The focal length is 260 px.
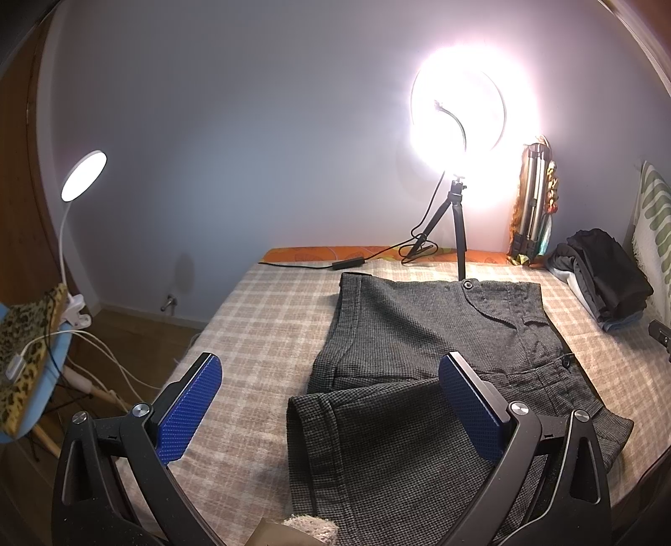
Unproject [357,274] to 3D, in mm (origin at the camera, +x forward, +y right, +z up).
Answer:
(452, 43, 10)

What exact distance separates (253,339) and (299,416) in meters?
0.20

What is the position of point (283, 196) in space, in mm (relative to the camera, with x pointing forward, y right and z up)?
(619, -123, 208)

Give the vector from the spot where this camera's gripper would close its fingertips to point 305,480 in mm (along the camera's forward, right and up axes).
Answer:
(64, -27, -157)

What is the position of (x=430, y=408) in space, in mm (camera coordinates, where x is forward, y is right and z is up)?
(231, 100, -132)

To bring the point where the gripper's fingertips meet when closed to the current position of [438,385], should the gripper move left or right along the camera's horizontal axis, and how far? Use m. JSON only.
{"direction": "right", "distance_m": 0.109}

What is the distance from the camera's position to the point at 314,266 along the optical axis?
0.57m

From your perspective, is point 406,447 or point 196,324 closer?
point 406,447

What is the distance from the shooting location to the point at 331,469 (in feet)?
0.66

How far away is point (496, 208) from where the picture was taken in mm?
523

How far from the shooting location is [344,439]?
21.6 cm

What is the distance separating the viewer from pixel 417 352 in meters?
0.31

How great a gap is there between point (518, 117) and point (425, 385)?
1.959 feet

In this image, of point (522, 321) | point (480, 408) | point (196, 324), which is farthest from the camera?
point (196, 324)

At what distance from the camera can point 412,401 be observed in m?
0.23

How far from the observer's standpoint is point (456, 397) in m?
0.09

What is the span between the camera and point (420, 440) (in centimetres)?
21.7

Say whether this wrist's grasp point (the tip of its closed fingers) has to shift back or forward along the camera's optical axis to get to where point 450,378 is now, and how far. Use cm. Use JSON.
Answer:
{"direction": "back", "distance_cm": 3.3}

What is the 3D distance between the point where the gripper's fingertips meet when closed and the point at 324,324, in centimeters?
28.1

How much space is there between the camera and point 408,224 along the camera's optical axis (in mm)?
600

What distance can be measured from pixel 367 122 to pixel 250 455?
0.62m

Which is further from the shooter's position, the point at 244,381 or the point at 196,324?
the point at 196,324

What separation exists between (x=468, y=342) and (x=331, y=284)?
0.28m

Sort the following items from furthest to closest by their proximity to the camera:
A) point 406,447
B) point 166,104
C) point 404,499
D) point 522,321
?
point 166,104 > point 522,321 > point 406,447 > point 404,499

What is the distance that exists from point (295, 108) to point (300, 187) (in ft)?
0.65

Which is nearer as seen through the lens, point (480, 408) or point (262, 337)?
point (480, 408)

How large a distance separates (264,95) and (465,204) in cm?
54.0
